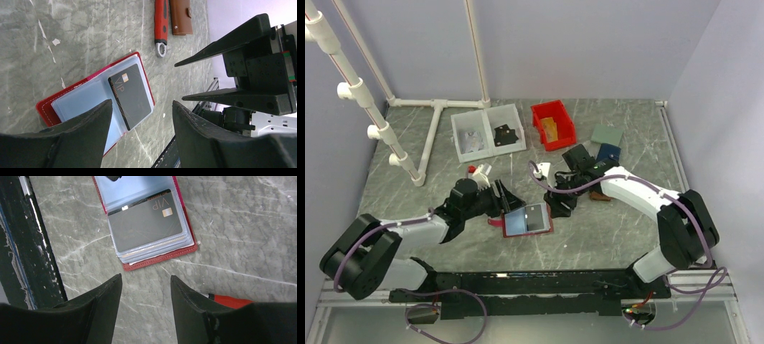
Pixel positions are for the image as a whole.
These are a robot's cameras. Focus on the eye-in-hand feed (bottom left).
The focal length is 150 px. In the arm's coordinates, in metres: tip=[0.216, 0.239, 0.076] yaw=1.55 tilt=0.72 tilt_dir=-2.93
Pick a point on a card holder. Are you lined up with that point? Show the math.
Card holder: at (159, 257)
Where the gripper would land if lowered vertically: (156, 264)
Offset right in the image ≈ 0.006 m
Offset up in the image ≈ 0.012 m
Image right, in the arm's axes = (cos(yaw), sin(yaw)) = (cos(1.55), sin(1.55)) = (0.021, 1.000)
Image up, in the arm's axes = (-sin(yaw), cos(yaw)) = (-1.000, 0.021)
Move = offset right × image right + offset up × image up = 0.006 × (0.021, 1.000) + 0.012 × (-1.000, 0.021) = (-0.012, 0.006) m
Goal = tip + move = (0.216, 0.239) + (-0.012, 0.006) = (0.204, 0.245) m
Length of the move = √((-0.012)² + 0.006²) = 0.013 m
Lined up (within 0.02 m)? 0.013 < 0.02, so yes
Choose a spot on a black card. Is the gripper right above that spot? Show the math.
Black card: at (145, 223)
Where the gripper would land if lowered vertically: (156, 264)
Offset right in the image ≈ -0.010 m
Offset up in the image ≈ 0.056 m
Image right, in the arm's axes = (cos(yaw), sin(yaw)) = (cos(1.55), sin(1.55)) = (0.021, 1.000)
Image up, in the arm's axes = (-sin(yaw), cos(yaw)) = (-1.000, 0.021)
Move = offset right × image right + offset up × image up = -0.010 × (0.021, 1.000) + 0.056 × (-1.000, 0.021) = (-0.056, -0.009) m
Goal = tip + move = (0.216, 0.239) + (-0.056, -0.009) = (0.160, 0.230) m
Length of the move = √((-0.056)² + (-0.009)²) = 0.057 m
Lined up (within 0.02 m)? 0.057 ≥ 0.02, so no
